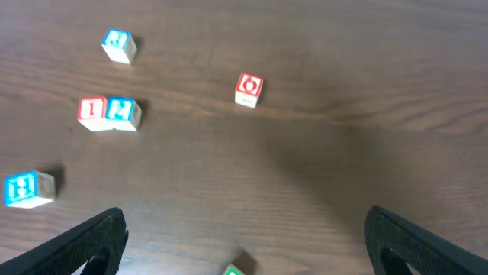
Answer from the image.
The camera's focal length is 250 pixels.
- How far left or right should I steer the arm to line up with the cube at x=29, y=190 in millimetres?
- 225mm left
- What distance separates the cube at x=29, y=190 from the camera in millimetres?
- about 259mm
